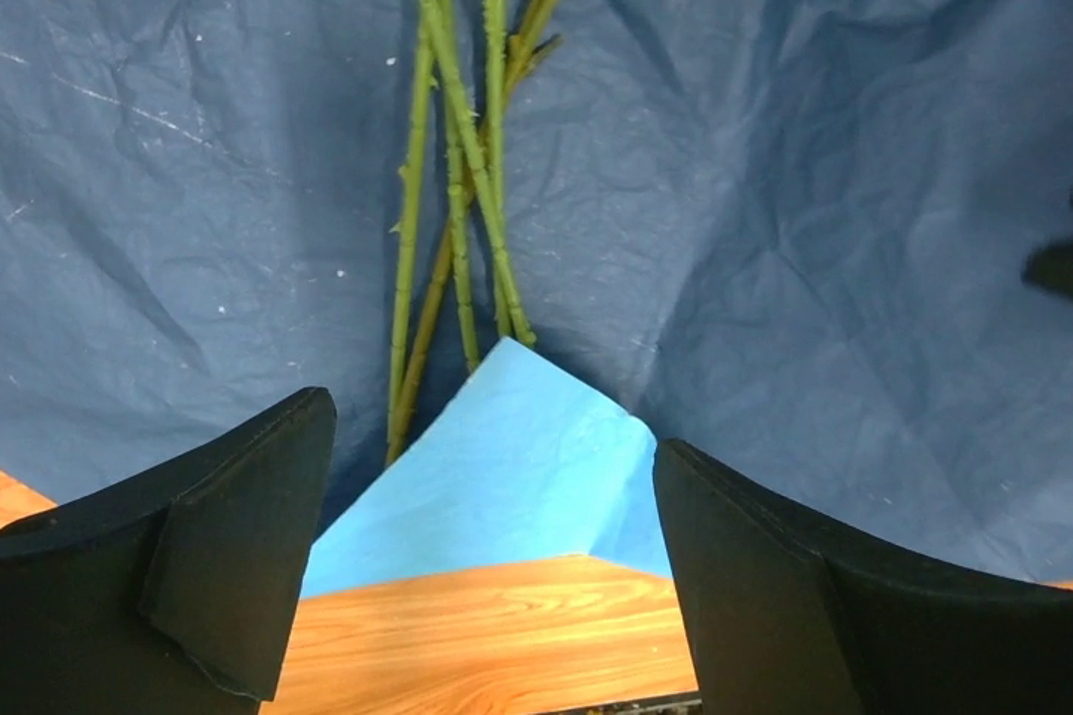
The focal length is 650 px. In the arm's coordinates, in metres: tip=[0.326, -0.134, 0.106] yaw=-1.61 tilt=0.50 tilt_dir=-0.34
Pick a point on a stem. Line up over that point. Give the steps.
Stem: at (446, 58)
Going straight down, the gripper lands at: (447, 316)
Gap right in the picture: about 0.000 m
Gap up in the picture: about 0.085 m
Picture right, in the arm's axes = (cos(yaw), sin(yaw)) = (cos(-1.61), sin(-1.61)) = (-0.039, -0.999)
Picture up, in the arm's axes = (-sin(yaw), cos(yaw)) = (0.999, -0.039)
Move = gap right * picture right + gap up * picture up = 0.000 * (-0.039, -0.999) + 0.085 * (0.999, -0.039) = (0.085, -0.003) m
New position = tip + move = (0.326, -0.134) + (0.085, -0.003) = (0.411, -0.137) m
Distance to move = sqrt(0.085^2 + (-0.003)^2) = 0.085 m
Lined up before the move (within 0.02 m)? 0.085 >= 0.02, so no
